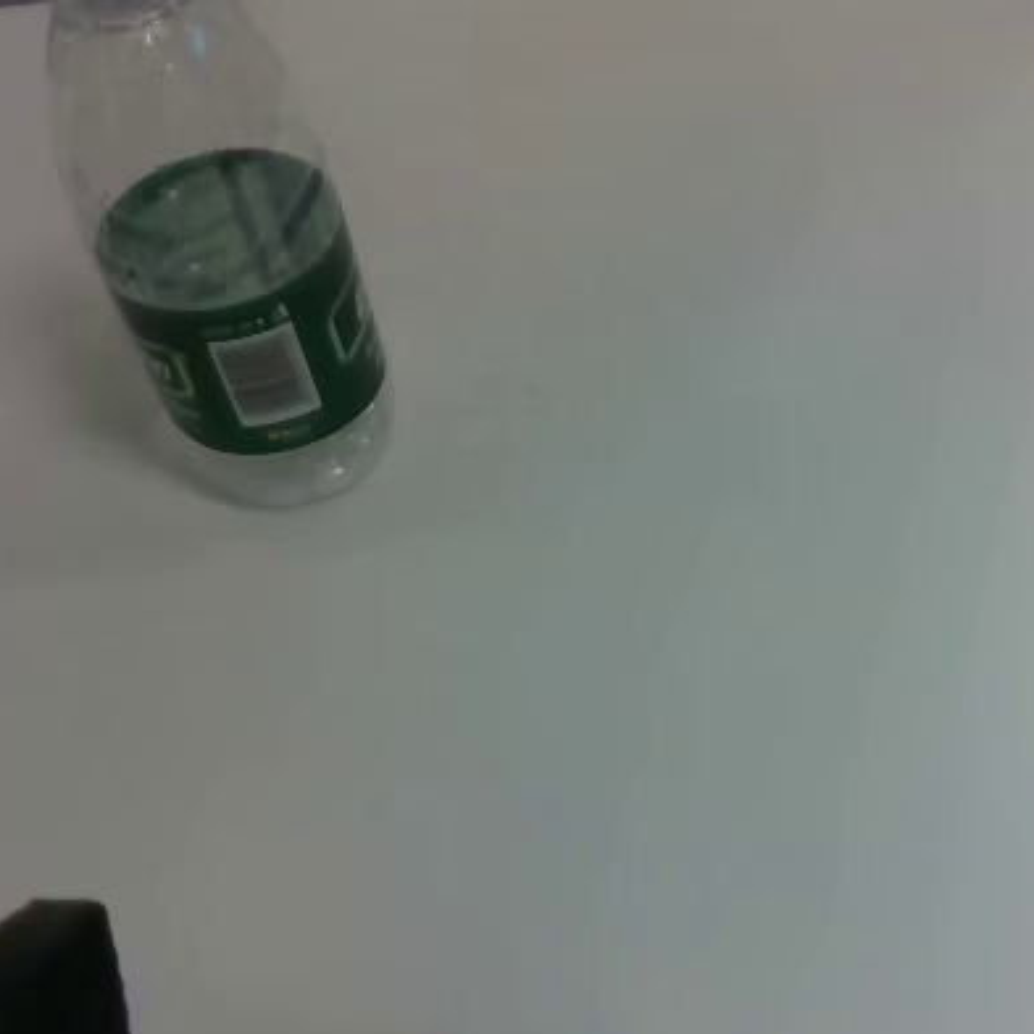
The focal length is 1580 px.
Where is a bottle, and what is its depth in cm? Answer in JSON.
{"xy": [201, 196], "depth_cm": 35.9}
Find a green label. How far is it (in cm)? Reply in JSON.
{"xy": [272, 369], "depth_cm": 39.2}
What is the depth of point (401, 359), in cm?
47.4
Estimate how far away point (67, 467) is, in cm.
44.9
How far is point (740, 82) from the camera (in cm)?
54.9
